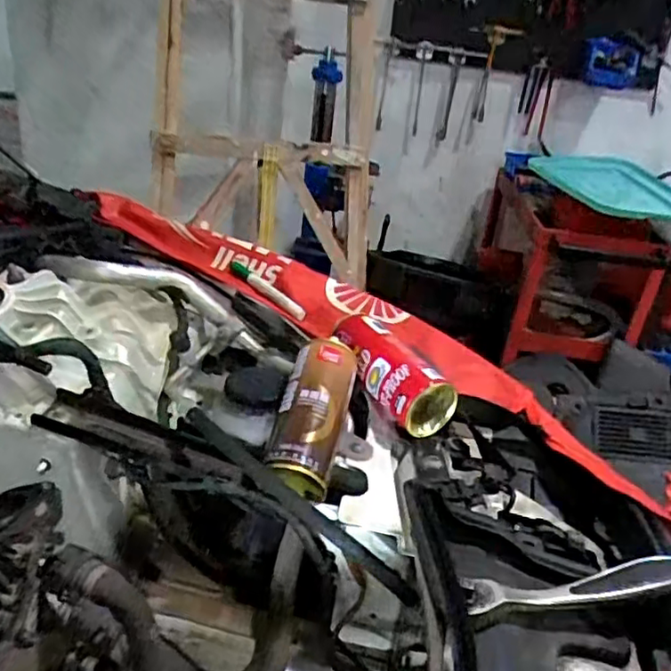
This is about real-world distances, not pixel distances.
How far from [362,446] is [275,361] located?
0.20 m

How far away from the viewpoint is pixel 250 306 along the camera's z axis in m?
0.84

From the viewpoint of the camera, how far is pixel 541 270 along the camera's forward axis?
6.234 feet

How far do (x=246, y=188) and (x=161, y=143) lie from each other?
0.32 meters

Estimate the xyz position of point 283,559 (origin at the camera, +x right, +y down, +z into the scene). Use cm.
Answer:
(-5.6, 23.9, 67.6)

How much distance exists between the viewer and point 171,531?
0.75 metres

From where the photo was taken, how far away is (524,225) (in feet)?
7.31

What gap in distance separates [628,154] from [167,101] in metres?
1.65

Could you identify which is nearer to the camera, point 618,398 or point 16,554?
point 16,554

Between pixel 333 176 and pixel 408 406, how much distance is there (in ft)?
5.00

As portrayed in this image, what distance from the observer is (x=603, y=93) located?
248.8 centimetres

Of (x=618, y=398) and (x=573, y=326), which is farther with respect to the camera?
(x=573, y=326)

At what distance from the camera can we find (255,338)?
2.626 ft

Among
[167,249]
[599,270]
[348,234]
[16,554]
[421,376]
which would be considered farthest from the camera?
[348,234]

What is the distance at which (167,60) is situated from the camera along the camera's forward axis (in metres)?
1.57

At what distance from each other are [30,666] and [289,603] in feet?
0.82

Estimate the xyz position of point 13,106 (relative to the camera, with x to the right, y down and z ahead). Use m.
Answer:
(-1.103, -0.786, 2.168)

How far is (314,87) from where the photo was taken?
6.655ft

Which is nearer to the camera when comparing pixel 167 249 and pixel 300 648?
pixel 300 648

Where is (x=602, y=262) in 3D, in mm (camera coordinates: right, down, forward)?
(767, -211, 1820)

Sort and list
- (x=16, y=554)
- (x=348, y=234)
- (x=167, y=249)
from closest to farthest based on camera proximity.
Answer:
(x=16, y=554), (x=167, y=249), (x=348, y=234)

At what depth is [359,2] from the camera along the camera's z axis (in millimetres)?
1651

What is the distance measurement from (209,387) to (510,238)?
6.045 ft
